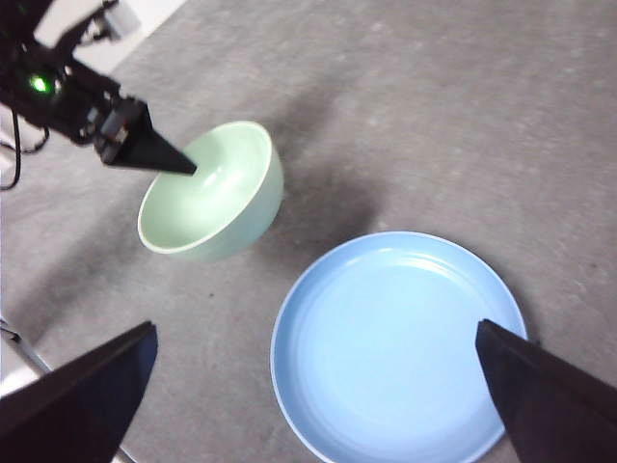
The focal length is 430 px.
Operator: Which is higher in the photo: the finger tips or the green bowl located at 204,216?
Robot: the green bowl located at 204,216
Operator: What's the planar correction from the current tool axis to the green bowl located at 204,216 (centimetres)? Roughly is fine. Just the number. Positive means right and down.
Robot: -11, 6
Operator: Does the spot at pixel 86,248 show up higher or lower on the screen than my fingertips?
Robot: higher
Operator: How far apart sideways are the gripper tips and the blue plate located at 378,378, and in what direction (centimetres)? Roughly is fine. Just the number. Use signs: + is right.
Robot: 5
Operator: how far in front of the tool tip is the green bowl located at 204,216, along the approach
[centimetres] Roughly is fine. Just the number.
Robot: 28
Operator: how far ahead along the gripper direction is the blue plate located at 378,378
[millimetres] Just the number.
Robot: 181
